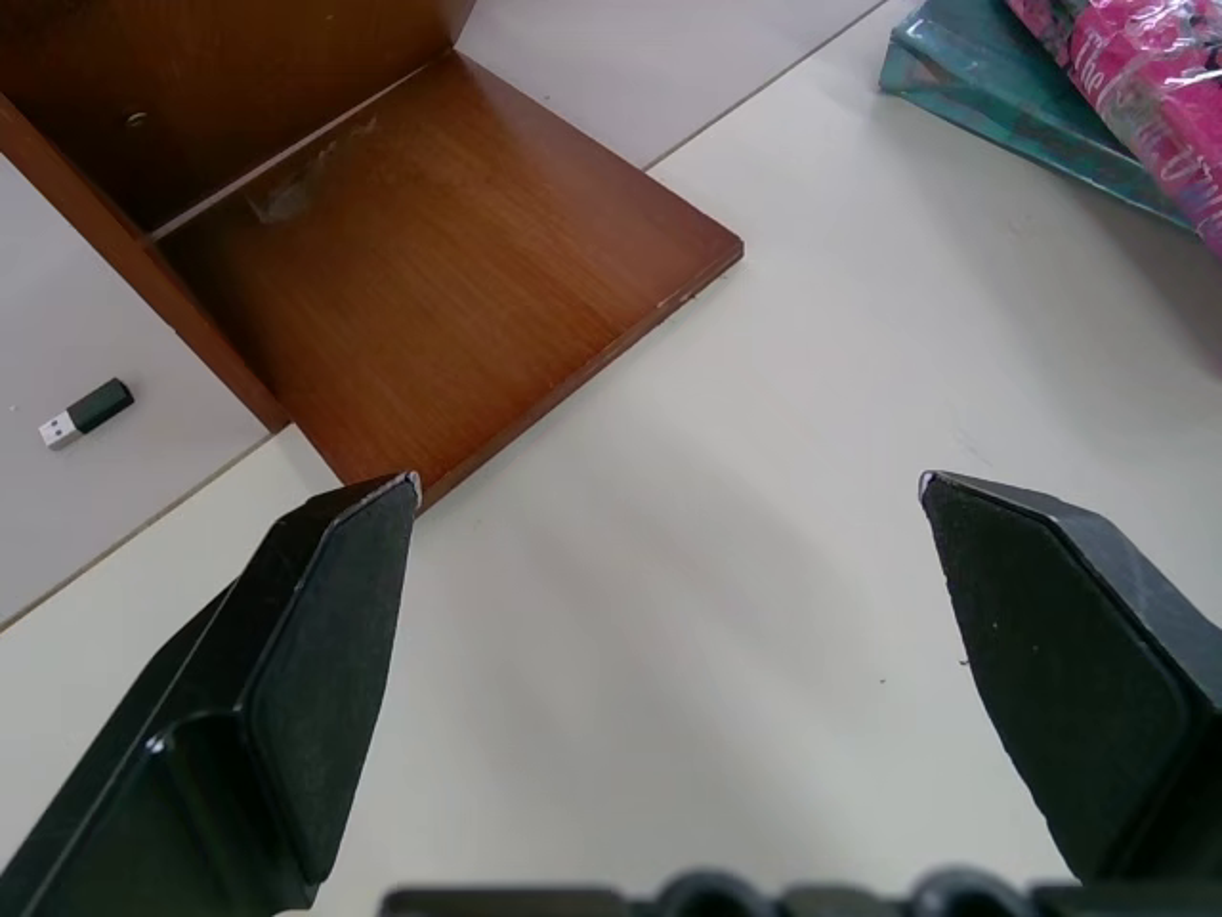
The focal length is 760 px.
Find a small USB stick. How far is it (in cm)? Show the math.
Position in the image: (86, 409)
Opposite edges: (44, 443), (127, 388)
Apparent size = √((127 − 44)² + (443 − 388)²) = 100 px
Real size ≈ 3.8 cm
Depth = focal length × real size / apparent size = 760 × 3.8 / 100 = 28.9 cm
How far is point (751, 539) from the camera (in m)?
0.227
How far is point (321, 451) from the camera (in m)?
0.254
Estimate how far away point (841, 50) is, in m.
0.336
